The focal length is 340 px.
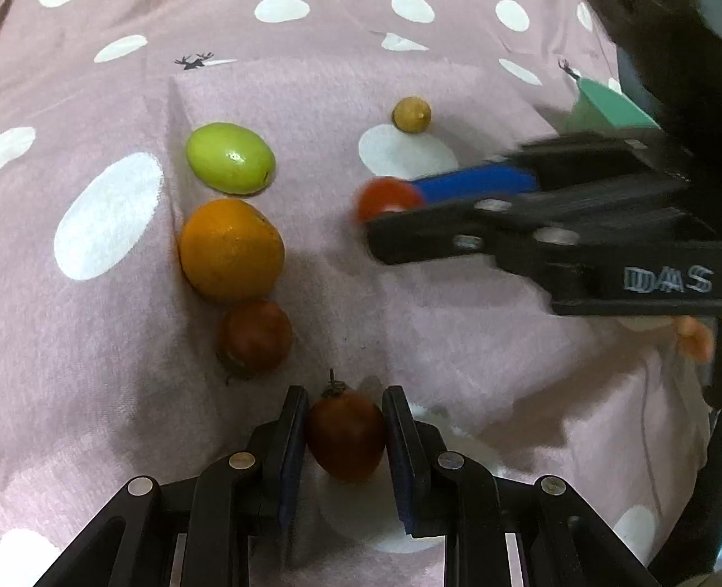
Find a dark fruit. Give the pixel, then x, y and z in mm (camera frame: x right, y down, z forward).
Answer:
(346, 437), at (-4, 44, 99)

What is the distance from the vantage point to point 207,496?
0.060m

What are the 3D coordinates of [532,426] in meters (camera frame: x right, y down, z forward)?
(0.070, 0.053, 0.119)

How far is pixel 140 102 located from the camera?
167 mm

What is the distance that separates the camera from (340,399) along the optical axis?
0.108 m

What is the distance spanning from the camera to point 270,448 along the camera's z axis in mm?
82

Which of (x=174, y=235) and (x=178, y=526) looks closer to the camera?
(x=178, y=526)

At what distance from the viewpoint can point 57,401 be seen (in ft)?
0.296

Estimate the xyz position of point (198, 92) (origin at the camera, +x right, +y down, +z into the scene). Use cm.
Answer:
(-10.5, -13.4, 18.0)

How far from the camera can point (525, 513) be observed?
0.062 metres

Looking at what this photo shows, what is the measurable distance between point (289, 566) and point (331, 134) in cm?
22.8

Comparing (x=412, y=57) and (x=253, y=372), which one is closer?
(x=253, y=372)

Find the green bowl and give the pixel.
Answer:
[612, 106]

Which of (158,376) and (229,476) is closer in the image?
(229,476)

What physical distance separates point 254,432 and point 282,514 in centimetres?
2.9

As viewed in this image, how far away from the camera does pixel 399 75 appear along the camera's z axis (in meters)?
0.236

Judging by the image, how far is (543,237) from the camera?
0.218 ft

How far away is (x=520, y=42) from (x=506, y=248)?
58.9 centimetres

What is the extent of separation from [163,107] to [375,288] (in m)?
0.165
